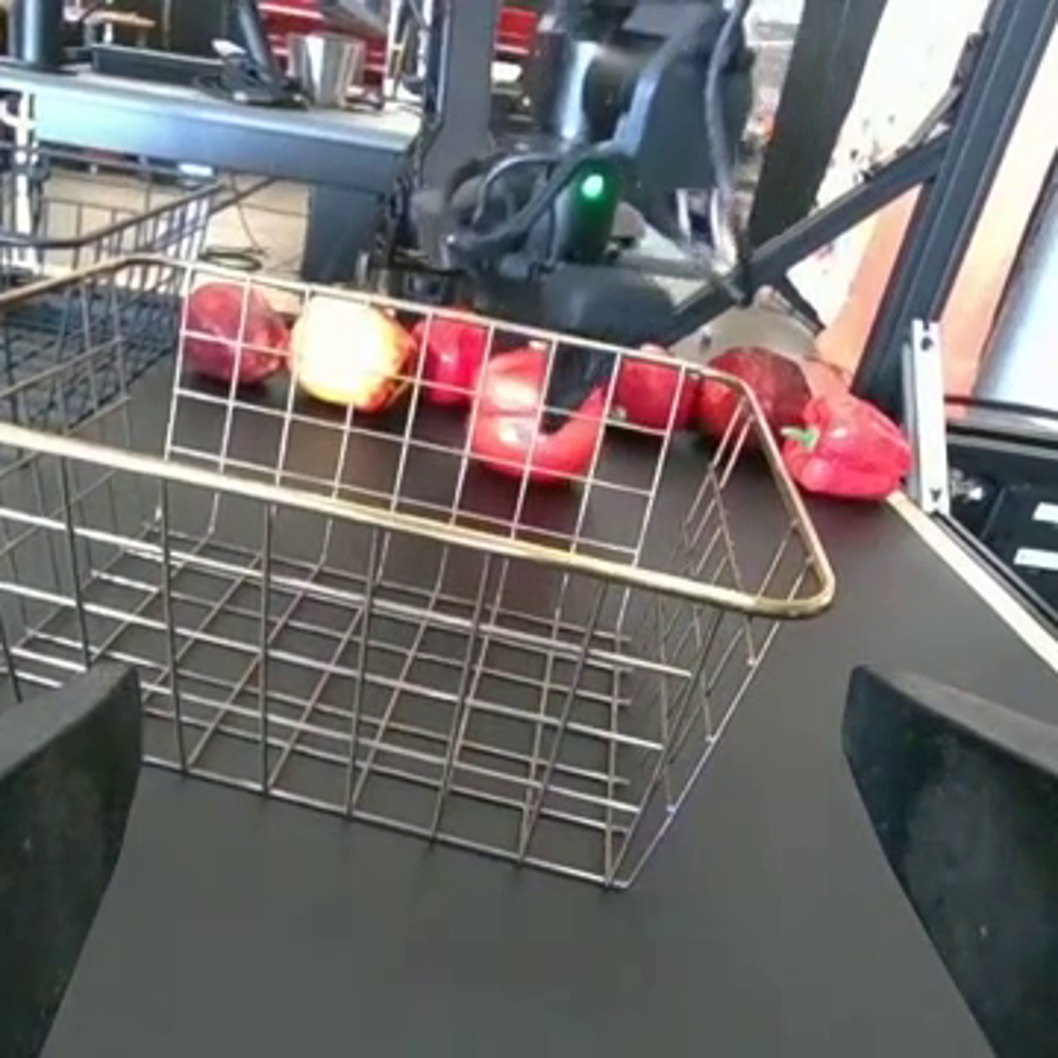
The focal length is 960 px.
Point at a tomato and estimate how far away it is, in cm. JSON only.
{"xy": [527, 454], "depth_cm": 53.5}
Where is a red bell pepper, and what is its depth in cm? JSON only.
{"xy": [847, 454], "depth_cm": 63.1}
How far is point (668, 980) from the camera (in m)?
0.276
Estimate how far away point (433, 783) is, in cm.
33.9
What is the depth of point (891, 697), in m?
0.099
